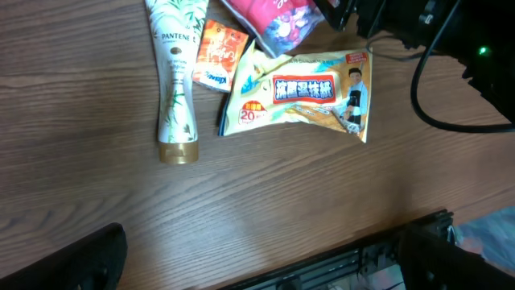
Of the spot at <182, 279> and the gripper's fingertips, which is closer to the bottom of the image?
The spot at <182, 279> is nearer the bottom of the image than the gripper's fingertips.
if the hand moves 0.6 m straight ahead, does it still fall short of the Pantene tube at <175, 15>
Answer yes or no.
No.
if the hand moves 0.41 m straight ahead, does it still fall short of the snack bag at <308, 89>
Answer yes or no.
No.
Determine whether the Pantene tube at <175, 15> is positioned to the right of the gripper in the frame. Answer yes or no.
No.
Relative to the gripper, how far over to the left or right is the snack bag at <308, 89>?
67 mm right, more or less.
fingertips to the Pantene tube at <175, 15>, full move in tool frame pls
Move the gripper 91 mm left, 75 mm up and 249 mm forward.
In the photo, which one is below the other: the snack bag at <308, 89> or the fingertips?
The fingertips appear below the snack bag at <308, 89> in the photo.
